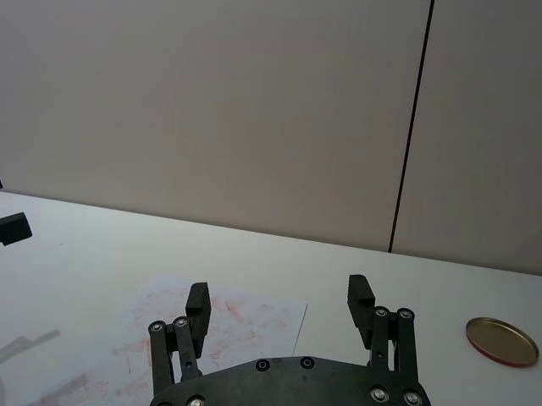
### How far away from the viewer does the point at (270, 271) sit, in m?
0.460 metres

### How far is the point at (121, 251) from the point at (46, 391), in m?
0.221 metres

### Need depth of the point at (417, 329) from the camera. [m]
0.373 metres

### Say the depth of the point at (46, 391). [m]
0.292 metres

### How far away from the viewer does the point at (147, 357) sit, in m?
0.324 metres

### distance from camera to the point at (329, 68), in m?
0.445 metres

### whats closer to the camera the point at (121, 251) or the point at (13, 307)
The point at (13, 307)

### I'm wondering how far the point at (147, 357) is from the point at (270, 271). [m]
0.190 metres

